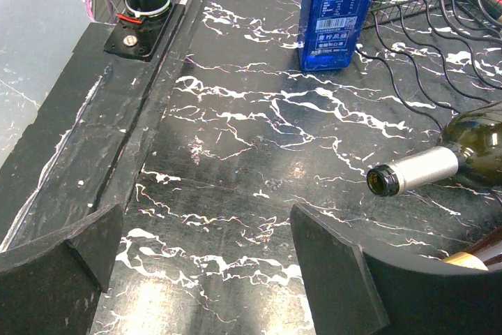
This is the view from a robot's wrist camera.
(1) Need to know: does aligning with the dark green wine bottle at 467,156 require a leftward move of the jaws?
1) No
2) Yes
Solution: 1)
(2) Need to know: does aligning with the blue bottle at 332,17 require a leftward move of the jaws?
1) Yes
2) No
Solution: 2)
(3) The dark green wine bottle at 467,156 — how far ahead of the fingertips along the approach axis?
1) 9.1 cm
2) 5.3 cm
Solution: 1)
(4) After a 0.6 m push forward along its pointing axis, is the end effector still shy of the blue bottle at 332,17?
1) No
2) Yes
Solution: 1)
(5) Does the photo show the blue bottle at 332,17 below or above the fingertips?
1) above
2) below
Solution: 1)
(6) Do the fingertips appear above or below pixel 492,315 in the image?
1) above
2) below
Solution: 1)
